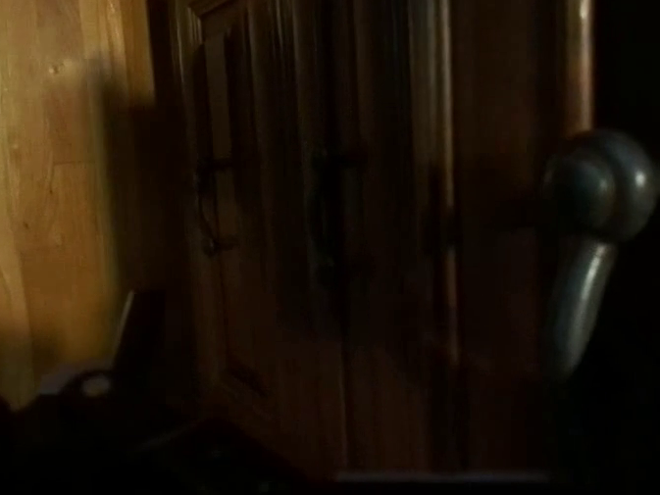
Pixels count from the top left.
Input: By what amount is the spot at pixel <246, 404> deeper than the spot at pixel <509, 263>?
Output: around 33.9cm
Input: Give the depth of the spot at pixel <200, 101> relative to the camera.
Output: around 72.3cm
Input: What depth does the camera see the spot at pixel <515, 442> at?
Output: around 39.8cm
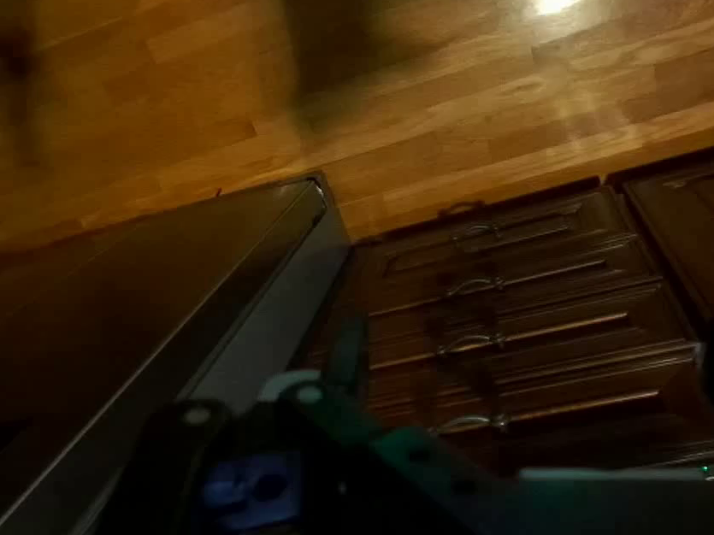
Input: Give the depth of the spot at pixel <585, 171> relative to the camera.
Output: around 127.5cm
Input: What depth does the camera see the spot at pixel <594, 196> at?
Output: around 114.4cm
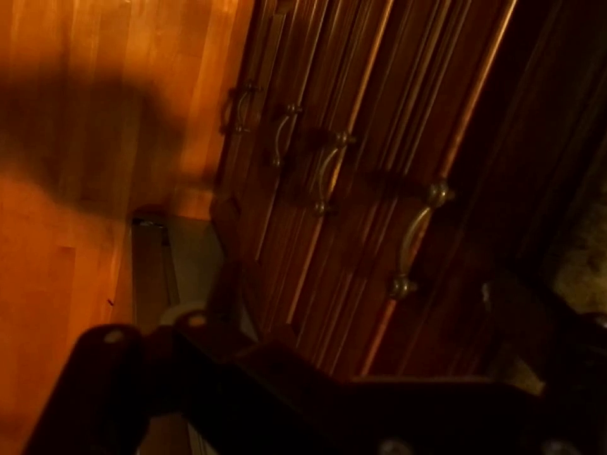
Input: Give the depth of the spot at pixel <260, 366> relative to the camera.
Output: around 9.1cm
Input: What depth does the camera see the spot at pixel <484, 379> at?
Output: around 28.5cm
